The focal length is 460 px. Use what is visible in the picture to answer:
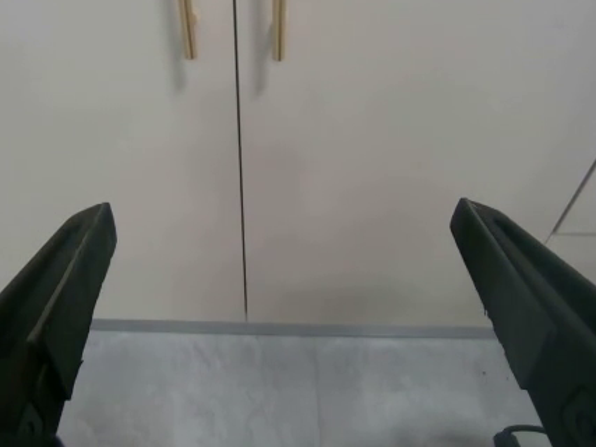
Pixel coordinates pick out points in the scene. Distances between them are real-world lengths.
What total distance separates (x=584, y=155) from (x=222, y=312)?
1.637ft

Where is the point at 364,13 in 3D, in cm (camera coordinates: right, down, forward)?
(5.7, -18.3, 41.1)

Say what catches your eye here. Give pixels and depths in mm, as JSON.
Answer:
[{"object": "cabinet doors", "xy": [394, 134], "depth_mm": 495}]

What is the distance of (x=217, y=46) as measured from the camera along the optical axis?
42.5cm

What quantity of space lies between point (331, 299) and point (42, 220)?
411 mm

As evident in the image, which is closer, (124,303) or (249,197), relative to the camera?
(249,197)

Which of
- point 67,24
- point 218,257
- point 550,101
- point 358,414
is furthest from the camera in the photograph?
point 358,414

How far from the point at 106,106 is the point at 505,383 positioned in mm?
758

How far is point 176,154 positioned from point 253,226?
0.135 metres

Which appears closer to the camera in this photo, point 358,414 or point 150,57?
point 150,57

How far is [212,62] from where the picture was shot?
434mm

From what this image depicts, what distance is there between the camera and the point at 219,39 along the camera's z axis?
0.420 m

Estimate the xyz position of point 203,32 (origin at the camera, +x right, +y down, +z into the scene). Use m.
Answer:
(-0.088, -0.174, 0.416)

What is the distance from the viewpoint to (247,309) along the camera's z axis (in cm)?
68.9

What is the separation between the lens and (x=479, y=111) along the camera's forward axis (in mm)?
481

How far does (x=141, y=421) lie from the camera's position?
27.63 inches

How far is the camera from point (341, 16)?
411 millimetres

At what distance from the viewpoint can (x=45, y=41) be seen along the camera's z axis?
415 mm
